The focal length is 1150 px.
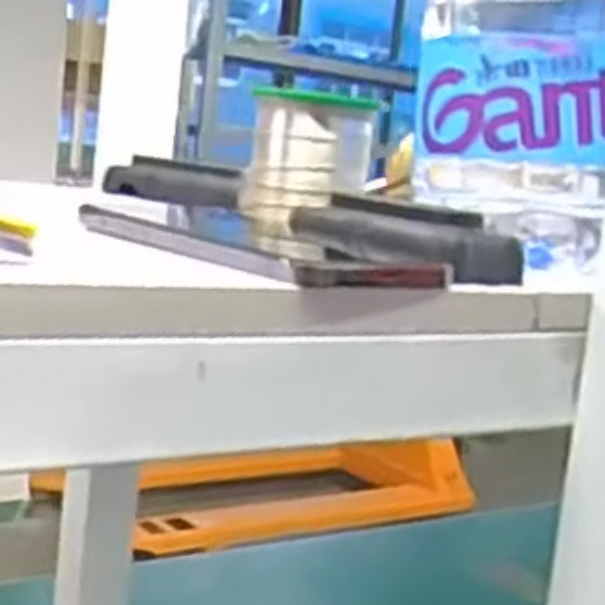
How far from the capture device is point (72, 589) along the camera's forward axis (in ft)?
2.624

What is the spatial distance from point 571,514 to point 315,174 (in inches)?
7.56

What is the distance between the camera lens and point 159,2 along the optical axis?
76.9cm

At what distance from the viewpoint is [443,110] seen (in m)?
0.496

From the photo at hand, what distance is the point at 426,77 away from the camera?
0.508 metres

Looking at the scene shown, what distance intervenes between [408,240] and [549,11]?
122 millimetres

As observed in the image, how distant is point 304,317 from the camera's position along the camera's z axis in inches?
15.18

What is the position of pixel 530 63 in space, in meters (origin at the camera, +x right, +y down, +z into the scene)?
(0.094, -0.099, 0.473)

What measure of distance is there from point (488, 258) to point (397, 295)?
0.062m

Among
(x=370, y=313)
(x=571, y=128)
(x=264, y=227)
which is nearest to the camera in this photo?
(x=370, y=313)

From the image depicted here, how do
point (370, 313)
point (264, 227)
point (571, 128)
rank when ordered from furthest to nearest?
point (264, 227) → point (571, 128) → point (370, 313)

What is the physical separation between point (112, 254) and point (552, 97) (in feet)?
0.632

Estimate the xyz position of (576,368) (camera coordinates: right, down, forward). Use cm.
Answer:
(11.1, 2.6, 46.6)

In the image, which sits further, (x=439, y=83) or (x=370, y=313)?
(x=439, y=83)

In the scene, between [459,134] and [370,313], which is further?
[459,134]

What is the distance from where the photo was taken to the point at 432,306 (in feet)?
1.341

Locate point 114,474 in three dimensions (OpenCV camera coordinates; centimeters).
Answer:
(-12.9, 11.7, 79.2)

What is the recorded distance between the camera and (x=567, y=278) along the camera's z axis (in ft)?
1.560

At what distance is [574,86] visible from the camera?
0.477m

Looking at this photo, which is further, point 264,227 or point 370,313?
point 264,227

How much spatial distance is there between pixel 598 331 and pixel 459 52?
0.433 ft

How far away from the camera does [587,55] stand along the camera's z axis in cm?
47.2

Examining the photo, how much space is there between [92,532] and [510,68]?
47.0cm
